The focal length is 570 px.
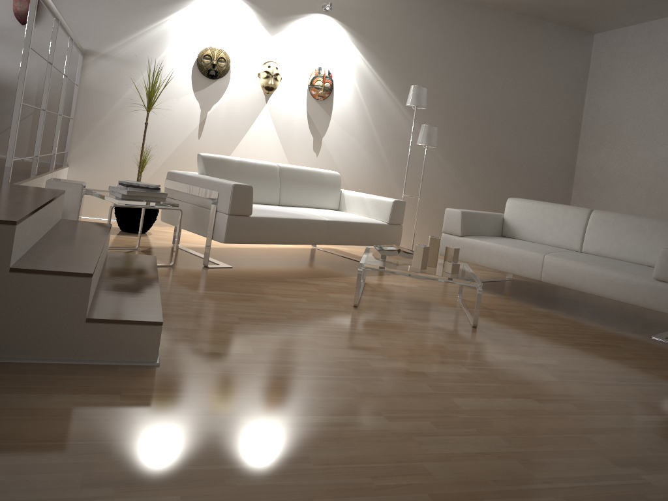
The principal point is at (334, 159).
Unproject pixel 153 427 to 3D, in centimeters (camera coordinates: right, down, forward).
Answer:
(-49, 73, 155)

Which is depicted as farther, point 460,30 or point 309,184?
point 460,30

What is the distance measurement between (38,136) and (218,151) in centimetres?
203

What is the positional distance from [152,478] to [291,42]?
15.6ft

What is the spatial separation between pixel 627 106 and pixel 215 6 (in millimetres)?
4481

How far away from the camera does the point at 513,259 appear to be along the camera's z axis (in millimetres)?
4163

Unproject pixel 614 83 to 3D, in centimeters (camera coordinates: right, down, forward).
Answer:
(316, -86, 645)

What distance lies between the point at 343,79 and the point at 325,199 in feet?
4.76

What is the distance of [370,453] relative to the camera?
5.20 feet

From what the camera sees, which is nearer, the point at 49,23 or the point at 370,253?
the point at 370,253

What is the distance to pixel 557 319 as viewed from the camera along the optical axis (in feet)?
12.2

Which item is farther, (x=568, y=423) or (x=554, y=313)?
(x=554, y=313)

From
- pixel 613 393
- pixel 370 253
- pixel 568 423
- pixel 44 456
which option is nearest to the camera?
pixel 44 456

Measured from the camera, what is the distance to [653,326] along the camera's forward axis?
3.95m

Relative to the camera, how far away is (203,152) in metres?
5.45

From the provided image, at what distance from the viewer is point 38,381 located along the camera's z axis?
1732 mm

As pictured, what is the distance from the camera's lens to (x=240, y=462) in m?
1.44

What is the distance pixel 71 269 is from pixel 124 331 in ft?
0.90

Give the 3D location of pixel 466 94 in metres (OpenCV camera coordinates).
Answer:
(1.46, -0.72, 6.32)

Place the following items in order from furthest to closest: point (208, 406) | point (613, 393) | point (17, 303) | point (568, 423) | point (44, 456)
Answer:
point (613, 393), point (568, 423), point (17, 303), point (208, 406), point (44, 456)

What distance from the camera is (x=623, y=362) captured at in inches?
115

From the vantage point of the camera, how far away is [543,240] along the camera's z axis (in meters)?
4.64

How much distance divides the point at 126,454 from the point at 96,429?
15cm
